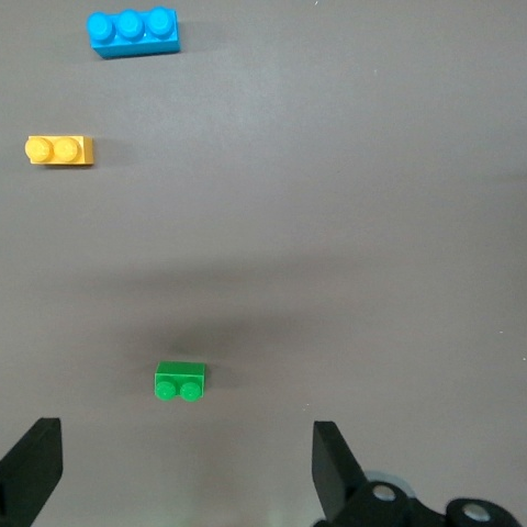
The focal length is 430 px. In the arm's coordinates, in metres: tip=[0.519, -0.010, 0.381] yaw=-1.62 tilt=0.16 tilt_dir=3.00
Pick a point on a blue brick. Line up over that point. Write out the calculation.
Blue brick: pixel (132, 32)
Spot straight below the gripper: (212, 242)
Offset right in the picture ≈ -0.077 m
Offset up in the picture ≈ 0.231 m
Picture right, in the arm's axes = (cos(yaw), sin(yaw)) = (cos(-1.62), sin(-1.62)) = (-0.049, -0.999)
Picture up, in the arm's axes = (-sin(yaw), cos(yaw)) = (0.999, -0.049)
Move = offset right × picture right + offset up × picture up = -0.077 × (-0.049, -0.999) + 0.231 × (0.999, -0.049) = (0.235, 0.066) m
Goal = tip + move = (0.519, -0.010) + (0.235, 0.066) = (0.754, 0.056) m
Length of the move = √(0.235² + 0.066²) = 0.244 m
Lined up before the move (within 0.02 m)? 0.244 ≥ 0.02, so no
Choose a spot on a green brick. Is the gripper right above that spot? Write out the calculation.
Green brick: pixel (179, 380)
Spot straight below the gripper: (212, 242)
Offset right in the picture ≈ -0.044 m
Offset up in the picture ≈ -0.167 m
Picture right, in the arm's axes = (cos(yaw), sin(yaw)) = (cos(-1.62), sin(-1.62)) = (-0.049, -0.999)
Picture up, in the arm's axes = (-sin(yaw), cos(yaw)) = (0.999, -0.049)
Move = offset right × picture right + offset up × picture up = -0.044 × (-0.049, -0.999) + (-0.167) × (0.999, -0.049) = (-0.165, 0.052) m
Goal = tip + move = (0.519, -0.010) + (-0.165, 0.052) = (0.354, 0.042) m
Length of the move = √((-0.165)² + 0.052²) = 0.173 m
Lined up (within 0.02 m)? 0.173 ≥ 0.02, so no
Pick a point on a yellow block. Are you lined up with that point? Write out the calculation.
Yellow block: pixel (60, 150)
Spot straight below the gripper: (212, 242)
Offset right in the picture ≈ -0.165 m
Offset up in the picture ≈ 0.114 m
Picture right, in the arm's axes = (cos(yaw), sin(yaw)) = (cos(-1.62), sin(-1.62)) = (-0.049, -0.999)
Picture up, in the arm's axes = (-sin(yaw), cos(yaw)) = (0.999, -0.049)
Move = offset right × picture right + offset up × picture up = -0.165 × (-0.049, -0.999) + 0.114 × (0.999, -0.049) = (0.122, 0.159) m
Goal = tip + move = (0.519, -0.010) + (0.122, 0.159) = (0.641, 0.149) m
Length of the move = √(0.122² + 0.159²) = 0.200 m
Lined up (within 0.02 m)? 0.200 ≥ 0.02, so no
